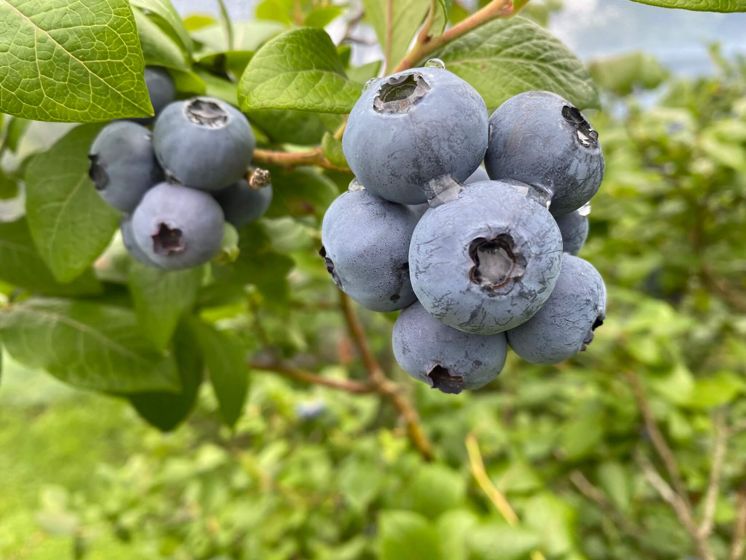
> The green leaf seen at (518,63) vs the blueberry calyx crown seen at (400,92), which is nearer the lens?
blueberry calyx crown
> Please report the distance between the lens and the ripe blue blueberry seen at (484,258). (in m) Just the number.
0.077
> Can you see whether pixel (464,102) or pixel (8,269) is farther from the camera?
pixel (8,269)
